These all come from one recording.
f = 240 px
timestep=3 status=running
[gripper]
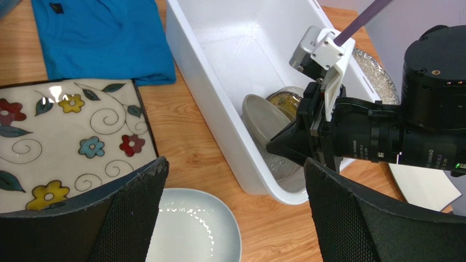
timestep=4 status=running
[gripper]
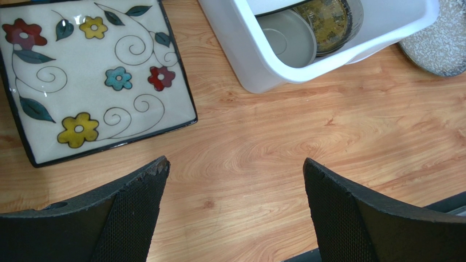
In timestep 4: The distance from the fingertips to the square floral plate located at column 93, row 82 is 27.6 cm.
